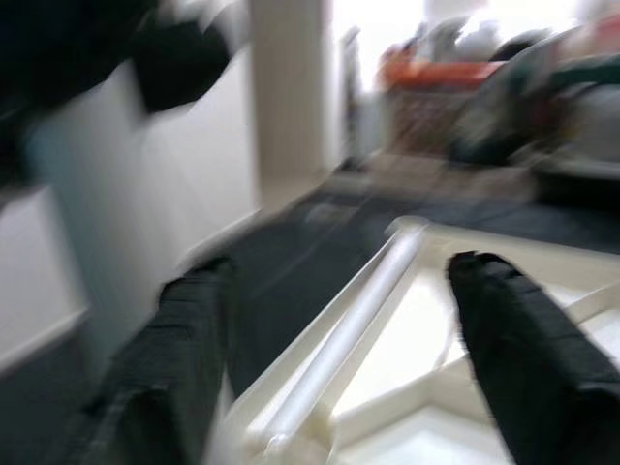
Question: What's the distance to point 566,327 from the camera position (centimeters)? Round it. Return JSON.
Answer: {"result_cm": 7}

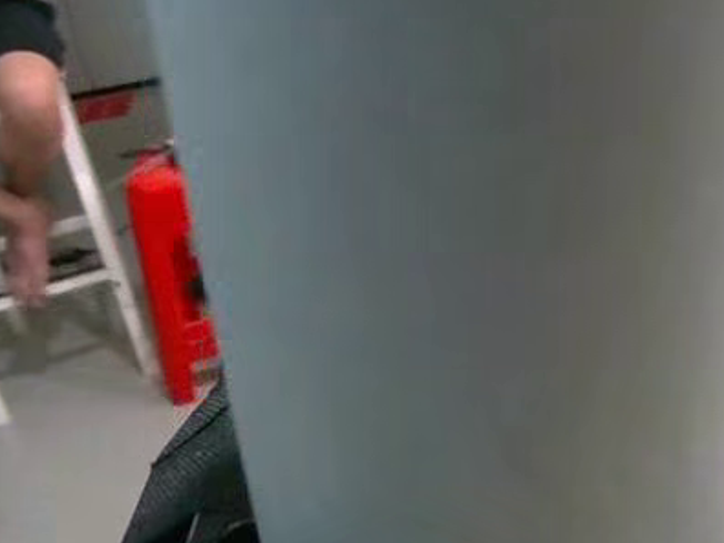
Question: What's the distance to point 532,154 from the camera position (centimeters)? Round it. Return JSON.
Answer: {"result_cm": 4}

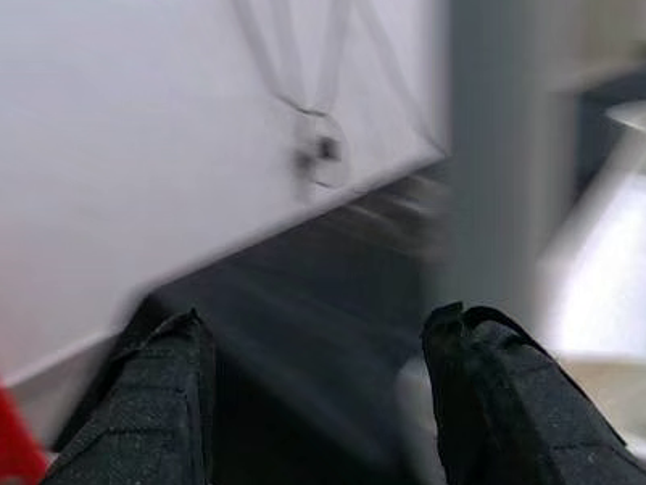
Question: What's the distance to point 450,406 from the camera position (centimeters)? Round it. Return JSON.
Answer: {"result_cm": 9}

